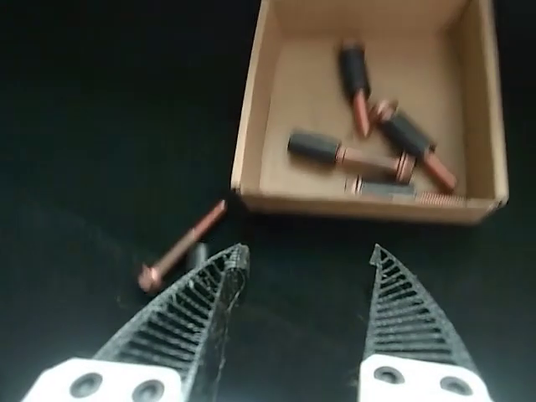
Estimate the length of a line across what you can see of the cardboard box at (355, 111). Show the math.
Physical size ≈ 15.9 cm
Endpoints: (242, 111), (501, 111)
Size in the image = 501 − 242 = 259 px
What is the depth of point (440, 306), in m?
0.23
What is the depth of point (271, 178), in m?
0.27
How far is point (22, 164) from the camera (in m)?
0.31
